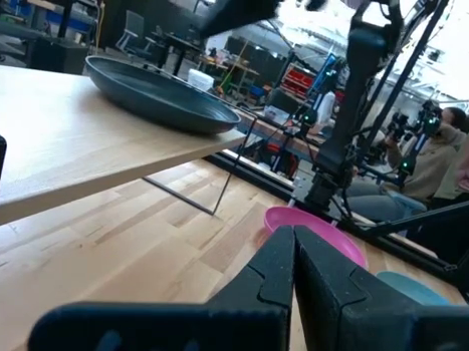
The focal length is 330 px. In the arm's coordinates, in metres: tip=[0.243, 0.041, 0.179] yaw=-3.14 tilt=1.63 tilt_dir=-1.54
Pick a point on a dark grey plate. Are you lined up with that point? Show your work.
Dark grey plate: pixel (138, 98)
Going straight down, the gripper lands: below the image
Error right in the image: about -0.145 m
Error up in the image: about 0.233 m
Image right, in the arm's axes = (cos(yaw), sin(yaw)) = (cos(-3.14), sin(-3.14)) = (-1.000, -0.002)
Image up, in the arm's axes = (-sin(yaw), cos(yaw)) = (0.002, -1.000)
Move = error right * image right + error up * image up = -0.145 * (-1.000, -0.002) + 0.233 * (0.002, -1.000) = (0.145, -0.233) m
New position = tip + move = (0.243, 0.041) + (0.145, -0.233) = (0.388, -0.192) m
Distance to move = sqrt(0.145^2 + (-0.233)^2) = 0.274 m
Lined up (within 0.02 m)? 0.274 >= 0.02, so no
